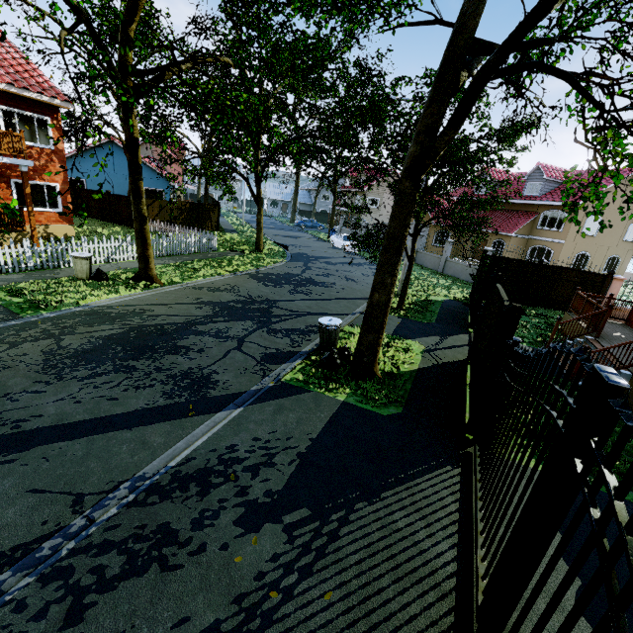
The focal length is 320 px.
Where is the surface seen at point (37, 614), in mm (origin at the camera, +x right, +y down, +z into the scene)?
(-2616, 2792, 2963)

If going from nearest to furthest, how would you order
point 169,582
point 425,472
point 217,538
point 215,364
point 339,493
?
1. point 169,582
2. point 217,538
3. point 339,493
4. point 425,472
5. point 215,364

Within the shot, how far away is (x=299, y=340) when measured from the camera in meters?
9.55

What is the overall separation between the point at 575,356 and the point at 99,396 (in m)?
7.22

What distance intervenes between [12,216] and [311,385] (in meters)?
14.6

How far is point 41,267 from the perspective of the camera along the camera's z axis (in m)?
12.3

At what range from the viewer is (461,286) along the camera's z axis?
67.5ft

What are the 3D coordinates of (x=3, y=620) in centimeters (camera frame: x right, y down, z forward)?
(-287, 279, 290)

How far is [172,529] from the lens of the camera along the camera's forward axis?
3822mm

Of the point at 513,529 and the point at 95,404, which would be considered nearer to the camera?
the point at 513,529

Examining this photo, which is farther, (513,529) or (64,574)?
(64,574)

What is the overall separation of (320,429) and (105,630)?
11.9 feet

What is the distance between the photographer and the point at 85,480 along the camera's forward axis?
4.34m

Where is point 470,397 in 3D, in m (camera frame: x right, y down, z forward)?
(3.48, 1.82, 7.15)

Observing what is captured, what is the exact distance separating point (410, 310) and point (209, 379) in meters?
9.66

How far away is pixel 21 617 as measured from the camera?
2.93 meters

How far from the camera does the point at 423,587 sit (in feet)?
11.5

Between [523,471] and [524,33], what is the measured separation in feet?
18.9

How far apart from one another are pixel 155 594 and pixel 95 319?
797 cm

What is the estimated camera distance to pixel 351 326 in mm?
11016

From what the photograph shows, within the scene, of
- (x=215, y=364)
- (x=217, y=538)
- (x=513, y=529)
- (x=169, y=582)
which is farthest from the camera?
(x=215, y=364)

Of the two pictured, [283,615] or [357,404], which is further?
[357,404]

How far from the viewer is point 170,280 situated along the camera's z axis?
13.6 meters
